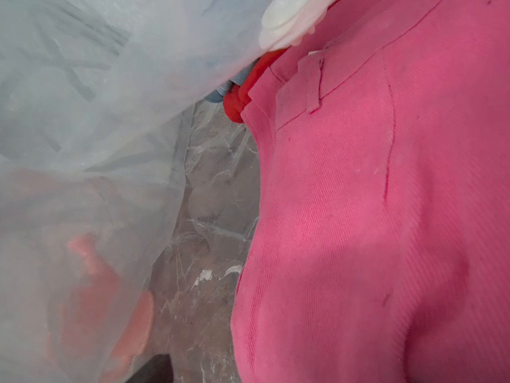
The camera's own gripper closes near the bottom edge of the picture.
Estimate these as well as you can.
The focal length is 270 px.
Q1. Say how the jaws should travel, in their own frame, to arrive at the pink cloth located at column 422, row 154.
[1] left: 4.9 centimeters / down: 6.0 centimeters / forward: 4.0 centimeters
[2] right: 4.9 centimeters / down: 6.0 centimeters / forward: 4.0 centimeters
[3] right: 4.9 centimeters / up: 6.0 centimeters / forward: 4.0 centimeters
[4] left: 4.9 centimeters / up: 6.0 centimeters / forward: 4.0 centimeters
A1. [3] right: 4.9 centimeters / up: 6.0 centimeters / forward: 4.0 centimeters

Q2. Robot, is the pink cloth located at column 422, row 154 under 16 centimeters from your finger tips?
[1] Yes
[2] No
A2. [1] Yes

